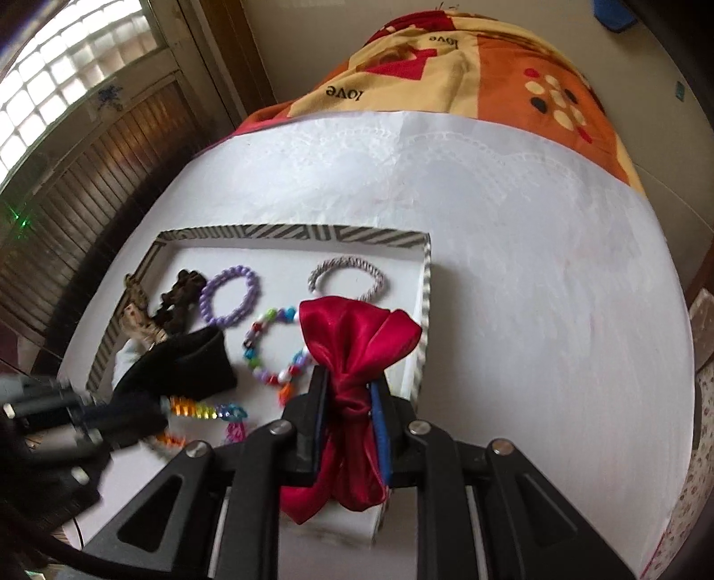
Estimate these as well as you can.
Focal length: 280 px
Judge whether the striped-rim white tray seen at (x=290, y=233) lies more than 0.12 metres away from the camera. Reply YES or NO.
=> YES.
Does the red satin bow seen at (x=357, y=339) or the point at (x=120, y=272) sit farther from the camera?
=> The point at (x=120, y=272).
depth of the point at (x=532, y=325)
=> Approx. 0.188 metres.
Which one is farther, camera-wise: the point at (x=533, y=424) or the point at (x=421, y=245)?
=> The point at (x=421, y=245).
